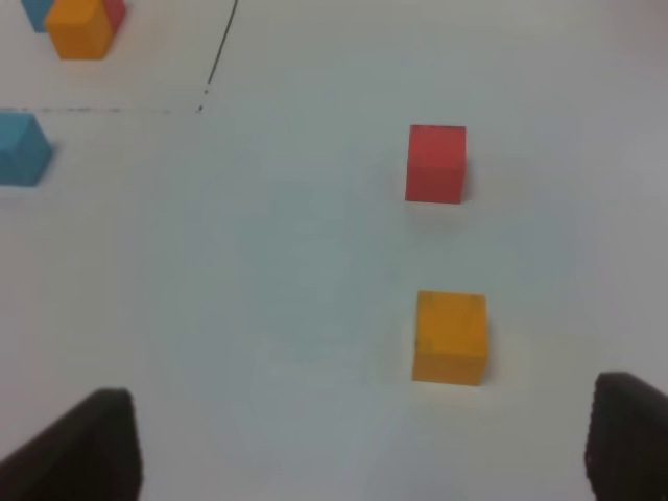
Prompt: Could you estimate how far the orange block @ (449,336) is from the camera?
A. 19.7 cm B. 35.7 cm C. 117.0 cm D. 64.6 cm
Response: B

Prompt: does pixel (169,400) sit closer to the lens than the red block @ (435,163) does
A. No B. Yes
Response: B

Prompt: Give me the range from the camera to pixel (267,229).
A. 45.1 cm B. 65.4 cm
Response: A

Prompt: Please tell me whether pixel (549,92) or pixel (314,215) is farther from the camera.
A. pixel (314,215) B. pixel (549,92)
Response: B

Prompt: The blue block @ (21,149) and pixel (405,387): which of them is farther from the lens?
A. pixel (405,387) B. the blue block @ (21,149)
Response: B

